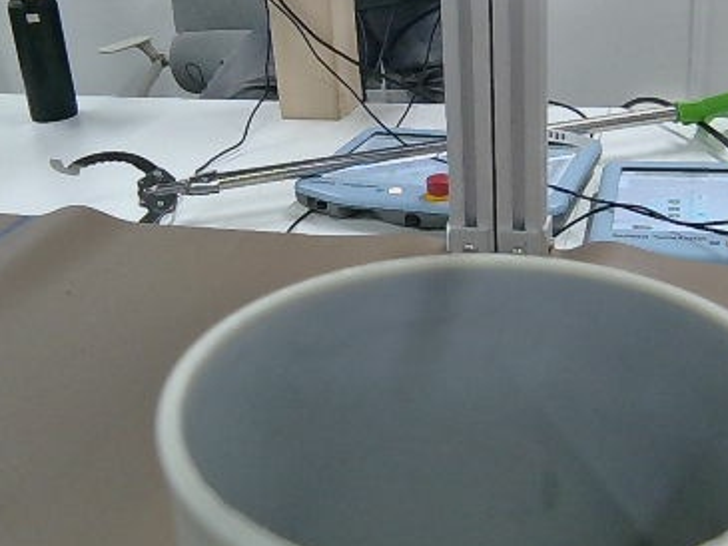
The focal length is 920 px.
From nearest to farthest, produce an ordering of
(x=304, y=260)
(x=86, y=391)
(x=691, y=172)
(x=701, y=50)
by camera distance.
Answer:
(x=86, y=391), (x=304, y=260), (x=691, y=172), (x=701, y=50)

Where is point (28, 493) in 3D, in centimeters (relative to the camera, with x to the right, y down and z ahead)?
(-15.8, 10.3, 45.2)

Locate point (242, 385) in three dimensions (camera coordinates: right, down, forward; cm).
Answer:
(-1.9, 1.7, 14.7)

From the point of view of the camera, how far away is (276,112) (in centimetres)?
136.1

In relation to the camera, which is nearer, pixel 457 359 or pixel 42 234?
pixel 457 359

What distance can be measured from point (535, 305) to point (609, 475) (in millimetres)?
32

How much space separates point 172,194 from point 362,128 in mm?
354

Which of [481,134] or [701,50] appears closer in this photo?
[481,134]

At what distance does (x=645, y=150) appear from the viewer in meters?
1.05

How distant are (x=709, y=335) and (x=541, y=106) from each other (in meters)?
0.44

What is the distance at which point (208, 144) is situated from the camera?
4.097ft

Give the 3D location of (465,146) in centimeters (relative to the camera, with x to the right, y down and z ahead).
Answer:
(6.5, -8.1, 58.5)

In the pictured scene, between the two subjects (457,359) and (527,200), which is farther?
(527,200)

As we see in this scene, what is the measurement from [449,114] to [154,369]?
0.24 metres

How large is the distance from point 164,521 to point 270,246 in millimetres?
292

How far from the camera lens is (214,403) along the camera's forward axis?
142 millimetres

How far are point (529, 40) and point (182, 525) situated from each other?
47.5 centimetres

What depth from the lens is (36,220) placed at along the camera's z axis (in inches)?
29.68

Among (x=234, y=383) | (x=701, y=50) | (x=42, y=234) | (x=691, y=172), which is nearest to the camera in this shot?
(x=234, y=383)

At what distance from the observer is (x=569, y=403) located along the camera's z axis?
16.1 centimetres

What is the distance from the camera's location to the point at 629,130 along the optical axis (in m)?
1.11

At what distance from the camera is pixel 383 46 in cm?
160.0

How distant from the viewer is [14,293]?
0.65 m
